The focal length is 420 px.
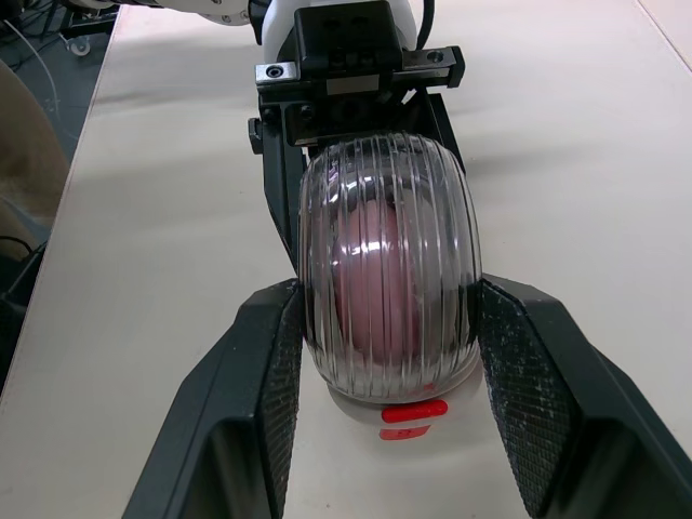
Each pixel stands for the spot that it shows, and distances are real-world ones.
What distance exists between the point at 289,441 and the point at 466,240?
0.059 metres

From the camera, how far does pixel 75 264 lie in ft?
0.726

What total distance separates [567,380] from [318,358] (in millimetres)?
59

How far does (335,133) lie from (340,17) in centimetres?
4.0

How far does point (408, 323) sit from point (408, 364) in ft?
0.033

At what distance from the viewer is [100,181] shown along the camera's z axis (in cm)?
24.9

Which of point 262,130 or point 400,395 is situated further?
point 262,130

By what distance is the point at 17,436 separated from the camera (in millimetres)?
178

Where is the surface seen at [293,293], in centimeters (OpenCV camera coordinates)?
(-1.3, 0.8, 9.4)

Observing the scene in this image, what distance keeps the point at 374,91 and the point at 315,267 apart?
0.081 metres

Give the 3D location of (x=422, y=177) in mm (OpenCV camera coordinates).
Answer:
(17, -19, 103)

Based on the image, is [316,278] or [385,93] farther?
[385,93]

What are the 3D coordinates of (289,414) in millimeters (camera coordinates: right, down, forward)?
(-12, 30, 81)

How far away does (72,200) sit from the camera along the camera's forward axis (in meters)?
0.243

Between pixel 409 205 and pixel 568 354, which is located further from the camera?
pixel 409 205

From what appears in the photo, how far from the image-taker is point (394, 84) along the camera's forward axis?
0.497 ft

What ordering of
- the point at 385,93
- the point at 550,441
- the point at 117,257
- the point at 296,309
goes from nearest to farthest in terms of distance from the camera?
the point at 550,441 < the point at 296,309 < the point at 385,93 < the point at 117,257

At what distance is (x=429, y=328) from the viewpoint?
0.313ft

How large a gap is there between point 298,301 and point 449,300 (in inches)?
1.35

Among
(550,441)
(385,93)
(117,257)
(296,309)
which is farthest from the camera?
(117,257)

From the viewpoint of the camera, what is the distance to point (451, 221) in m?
0.099

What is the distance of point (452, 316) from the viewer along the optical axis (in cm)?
9.6

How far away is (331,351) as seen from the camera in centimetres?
10.0
